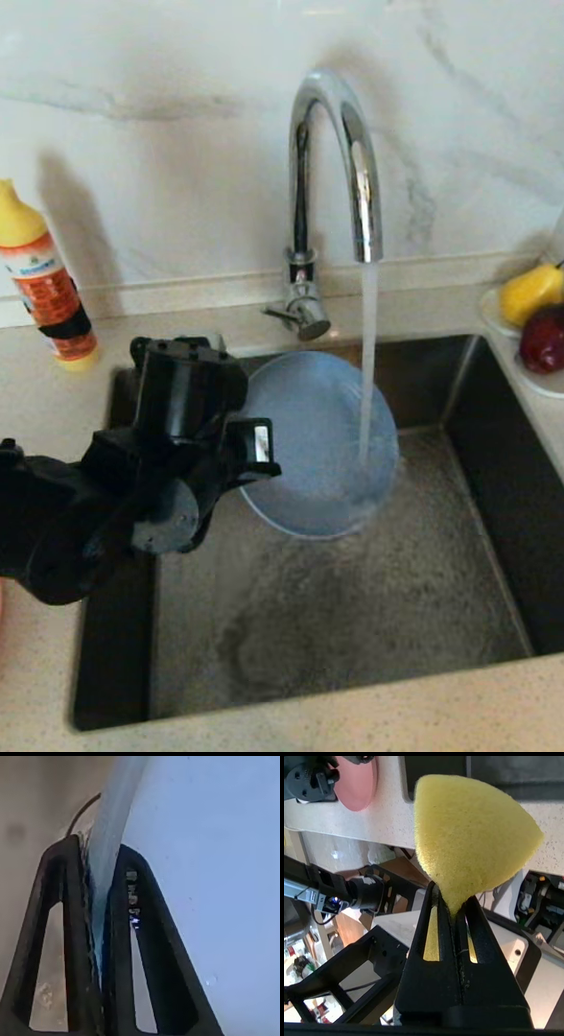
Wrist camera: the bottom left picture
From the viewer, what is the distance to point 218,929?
0.575 ft

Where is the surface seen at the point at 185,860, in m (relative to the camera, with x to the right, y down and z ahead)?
(0.011, -0.010, 0.158)

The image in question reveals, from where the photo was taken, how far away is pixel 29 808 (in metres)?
0.41

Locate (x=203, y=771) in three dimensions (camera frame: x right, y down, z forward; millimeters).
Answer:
(15, -32, 150)

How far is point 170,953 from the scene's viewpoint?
0.332 ft

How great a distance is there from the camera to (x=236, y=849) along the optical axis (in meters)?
0.17

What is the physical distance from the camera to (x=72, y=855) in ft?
0.38

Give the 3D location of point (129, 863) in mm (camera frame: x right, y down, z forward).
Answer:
(-3, -7, 117)

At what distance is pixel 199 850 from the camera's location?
16.0 cm

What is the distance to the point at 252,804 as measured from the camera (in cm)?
16.6

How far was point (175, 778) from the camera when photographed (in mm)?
145

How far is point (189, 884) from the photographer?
0.16 m
